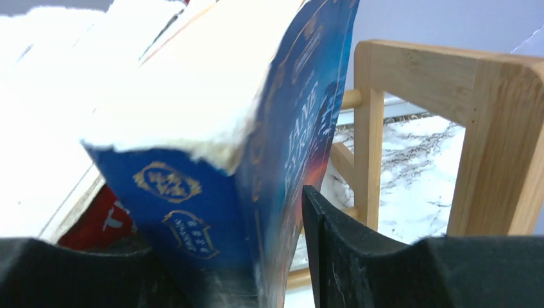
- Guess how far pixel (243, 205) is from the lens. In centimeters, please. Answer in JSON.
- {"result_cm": 5.8}
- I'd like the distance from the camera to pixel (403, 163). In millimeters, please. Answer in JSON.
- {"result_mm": 337}
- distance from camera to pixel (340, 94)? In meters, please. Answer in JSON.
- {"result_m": 0.181}
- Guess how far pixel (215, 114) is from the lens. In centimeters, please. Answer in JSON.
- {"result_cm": 5.1}
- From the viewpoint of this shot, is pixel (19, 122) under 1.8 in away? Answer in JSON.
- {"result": false}
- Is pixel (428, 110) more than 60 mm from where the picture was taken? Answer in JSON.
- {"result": true}
